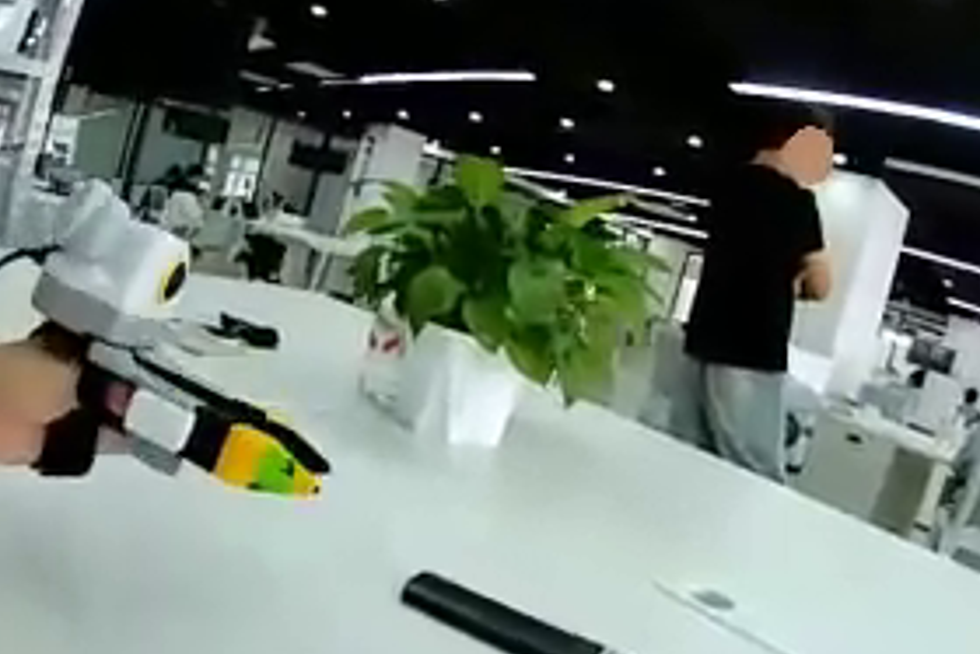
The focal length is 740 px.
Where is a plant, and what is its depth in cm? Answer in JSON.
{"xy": [498, 281], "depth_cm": 76.5}
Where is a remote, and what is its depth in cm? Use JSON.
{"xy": [519, 631], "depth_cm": 43.8}
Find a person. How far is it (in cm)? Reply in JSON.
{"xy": [761, 306], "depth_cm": 215.6}
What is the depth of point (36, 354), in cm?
31.8
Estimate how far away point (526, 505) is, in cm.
71.2
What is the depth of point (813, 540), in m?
0.88
